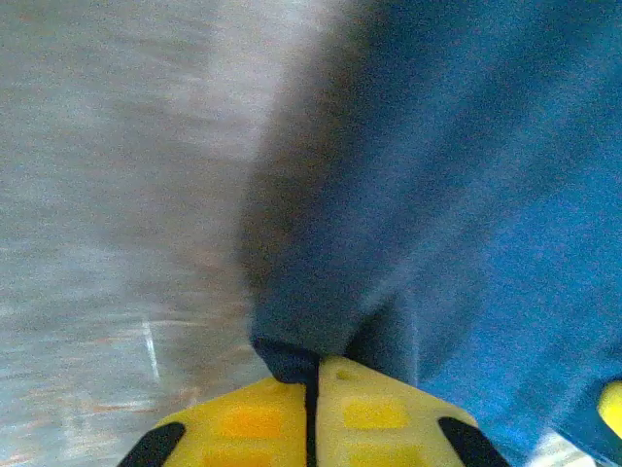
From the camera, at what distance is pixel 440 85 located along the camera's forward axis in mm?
71

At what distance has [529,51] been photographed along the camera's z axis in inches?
2.93

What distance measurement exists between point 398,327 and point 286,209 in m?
0.04

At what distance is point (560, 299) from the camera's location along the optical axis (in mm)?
119

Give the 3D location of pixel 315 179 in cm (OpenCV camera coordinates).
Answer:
(0.2, -1.0, 7.3)

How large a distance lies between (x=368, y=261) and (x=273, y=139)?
0.04 metres

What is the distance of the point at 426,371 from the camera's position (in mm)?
114

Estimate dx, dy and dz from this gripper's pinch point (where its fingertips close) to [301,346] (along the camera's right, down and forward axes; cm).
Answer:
(-0.2, -0.9, -0.5)

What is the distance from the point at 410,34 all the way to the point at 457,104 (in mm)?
17

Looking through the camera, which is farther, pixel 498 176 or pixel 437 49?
pixel 498 176

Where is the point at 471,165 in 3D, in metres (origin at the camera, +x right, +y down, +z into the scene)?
(0.036, -0.015, 0.084)

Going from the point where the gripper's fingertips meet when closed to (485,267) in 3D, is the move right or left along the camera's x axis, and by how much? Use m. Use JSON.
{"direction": "right", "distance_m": 0.047}

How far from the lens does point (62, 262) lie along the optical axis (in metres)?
0.06

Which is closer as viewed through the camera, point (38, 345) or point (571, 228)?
point (38, 345)

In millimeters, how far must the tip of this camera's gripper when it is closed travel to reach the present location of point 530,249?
69

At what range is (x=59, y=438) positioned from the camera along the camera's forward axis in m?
0.08

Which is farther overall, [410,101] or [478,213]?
[478,213]

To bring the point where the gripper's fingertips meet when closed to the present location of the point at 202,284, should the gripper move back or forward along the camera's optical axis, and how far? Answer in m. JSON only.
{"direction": "back", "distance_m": 0.019}

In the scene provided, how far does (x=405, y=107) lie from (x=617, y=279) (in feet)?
0.34

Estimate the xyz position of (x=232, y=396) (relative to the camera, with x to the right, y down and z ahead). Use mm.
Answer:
(-14, 31, 73)

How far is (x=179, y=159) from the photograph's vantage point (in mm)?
61

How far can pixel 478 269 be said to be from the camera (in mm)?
101

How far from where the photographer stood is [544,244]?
0.347 ft

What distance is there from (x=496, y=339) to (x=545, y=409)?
0.06 metres
